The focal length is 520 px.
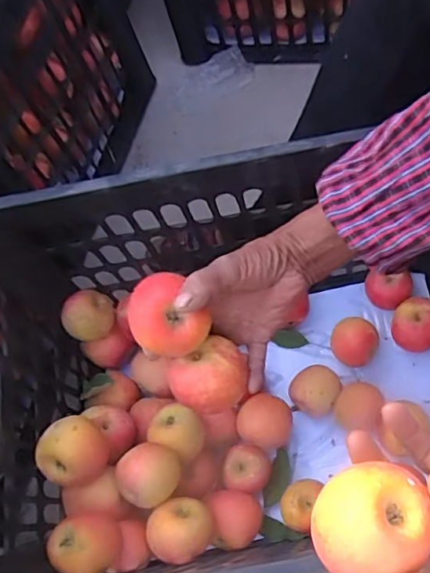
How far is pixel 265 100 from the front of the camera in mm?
824

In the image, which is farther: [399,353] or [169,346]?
[399,353]

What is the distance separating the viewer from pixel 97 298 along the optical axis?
0.613 m

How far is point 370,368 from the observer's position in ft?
2.003

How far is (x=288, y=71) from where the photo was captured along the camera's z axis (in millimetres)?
818

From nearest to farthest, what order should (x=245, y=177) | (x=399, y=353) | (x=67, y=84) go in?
(x=245, y=177) → (x=399, y=353) → (x=67, y=84)

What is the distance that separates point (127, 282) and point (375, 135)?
1.104 feet

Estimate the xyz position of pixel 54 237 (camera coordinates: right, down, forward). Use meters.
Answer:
(-0.144, -0.039, 0.542)

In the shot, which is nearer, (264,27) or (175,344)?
(175,344)

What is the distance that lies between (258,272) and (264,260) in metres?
0.010

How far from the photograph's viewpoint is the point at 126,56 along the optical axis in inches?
32.33

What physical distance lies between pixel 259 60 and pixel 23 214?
18.74 inches

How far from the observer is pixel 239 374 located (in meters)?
0.429

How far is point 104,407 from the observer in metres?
0.590

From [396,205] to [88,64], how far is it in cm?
54.6

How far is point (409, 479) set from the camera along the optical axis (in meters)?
0.228

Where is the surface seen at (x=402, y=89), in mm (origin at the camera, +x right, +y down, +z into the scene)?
(155, -156, 438)

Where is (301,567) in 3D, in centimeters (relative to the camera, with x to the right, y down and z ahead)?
(5.7, 18.9, 32.0)

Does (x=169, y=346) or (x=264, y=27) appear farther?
(x=264, y=27)

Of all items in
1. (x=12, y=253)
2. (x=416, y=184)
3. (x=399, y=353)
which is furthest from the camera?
(x=399, y=353)

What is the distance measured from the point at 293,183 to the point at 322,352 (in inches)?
9.35

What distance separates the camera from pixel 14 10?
0.625 meters

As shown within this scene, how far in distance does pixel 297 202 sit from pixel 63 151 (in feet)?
1.140
